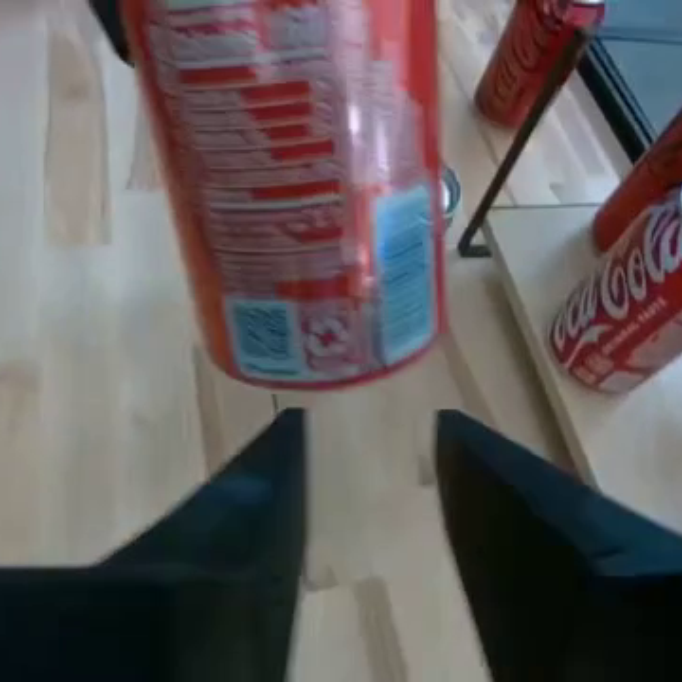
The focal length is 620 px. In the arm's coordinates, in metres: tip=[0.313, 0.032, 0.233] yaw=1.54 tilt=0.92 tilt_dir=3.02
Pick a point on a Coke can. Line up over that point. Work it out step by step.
Coke can: pixel (290, 82)
Spot straight below the gripper: (287, 621)
Error right in the image ≈ -0.022 m
Error up in the image ≈ 0.055 m
Image right, in the arm's axes = (cos(yaw), sin(yaw)) = (cos(1.54), sin(1.54)) = (0.031, 1.000)
Image up, in the arm's axes = (-sin(yaw), cos(yaw)) = (-1.000, 0.031)
Move = error right * image right + error up * image up = -0.022 * (0.031, 1.000) + 0.055 * (-1.000, 0.031) = (-0.056, -0.020) m
Target = tip + move = (0.313, 0.032) + (-0.056, -0.020) = (0.257, 0.012) m
Distance to move = sqrt((-0.056)^2 + (-0.020)^2) = 0.059 m
Lined up before the move (within 0.02 m)? 0.059 >= 0.02, so no
